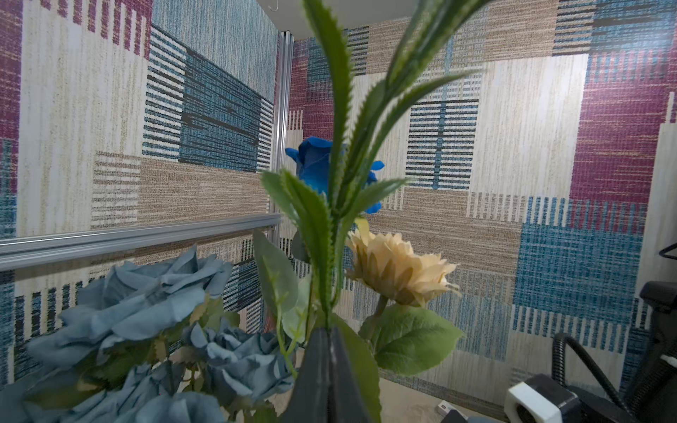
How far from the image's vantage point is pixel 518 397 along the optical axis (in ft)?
0.706

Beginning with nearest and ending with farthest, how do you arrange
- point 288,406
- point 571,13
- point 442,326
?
point 288,406, point 442,326, point 571,13

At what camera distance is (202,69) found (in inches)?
20.34

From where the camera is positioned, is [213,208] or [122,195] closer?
[122,195]

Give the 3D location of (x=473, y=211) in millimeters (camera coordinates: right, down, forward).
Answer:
(382, 18, 609)

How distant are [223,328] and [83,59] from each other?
420mm

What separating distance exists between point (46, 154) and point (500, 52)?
88.6 centimetres

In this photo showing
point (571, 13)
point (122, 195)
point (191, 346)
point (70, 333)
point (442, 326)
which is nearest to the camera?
point (70, 333)

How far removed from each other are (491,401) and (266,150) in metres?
0.908

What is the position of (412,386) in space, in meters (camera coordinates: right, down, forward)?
(0.252, 0.494, 0.685)

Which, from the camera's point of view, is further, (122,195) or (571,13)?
(571,13)

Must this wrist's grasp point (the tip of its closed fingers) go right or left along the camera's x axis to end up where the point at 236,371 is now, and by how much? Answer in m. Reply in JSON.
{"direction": "left", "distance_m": 0.052}

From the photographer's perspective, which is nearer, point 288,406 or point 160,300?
point 288,406

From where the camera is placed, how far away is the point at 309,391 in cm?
6.3

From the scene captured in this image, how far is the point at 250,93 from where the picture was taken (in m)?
0.668

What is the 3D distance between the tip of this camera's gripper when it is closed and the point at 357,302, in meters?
0.695

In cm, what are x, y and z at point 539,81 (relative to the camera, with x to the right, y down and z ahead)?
(49.7, -26.6, 54.6)

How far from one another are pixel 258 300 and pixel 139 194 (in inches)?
19.87

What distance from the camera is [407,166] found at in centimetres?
66.5

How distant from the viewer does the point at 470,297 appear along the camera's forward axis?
621 mm

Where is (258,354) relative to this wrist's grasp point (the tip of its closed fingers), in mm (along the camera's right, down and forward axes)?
(-42, 38, 56)

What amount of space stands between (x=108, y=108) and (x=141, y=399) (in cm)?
41.1

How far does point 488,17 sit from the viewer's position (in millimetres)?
578

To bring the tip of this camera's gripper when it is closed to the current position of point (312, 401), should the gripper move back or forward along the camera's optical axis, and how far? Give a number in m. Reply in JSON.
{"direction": "back", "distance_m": 0.034}

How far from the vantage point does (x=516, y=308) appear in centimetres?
58.4

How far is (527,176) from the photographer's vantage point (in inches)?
22.17

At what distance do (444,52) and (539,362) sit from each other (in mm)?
761
